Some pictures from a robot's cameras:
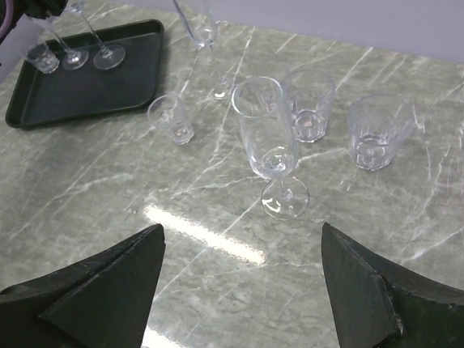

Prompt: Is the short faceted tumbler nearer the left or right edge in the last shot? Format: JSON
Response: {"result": "right"}

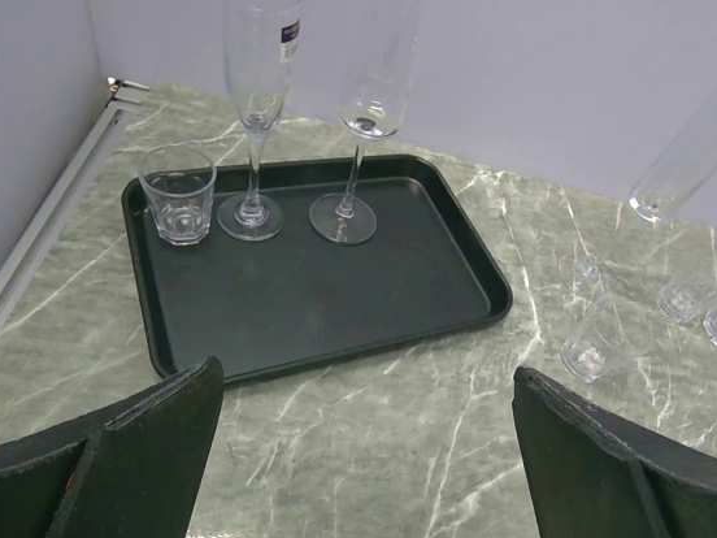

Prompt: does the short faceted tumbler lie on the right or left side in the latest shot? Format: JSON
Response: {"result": "left"}

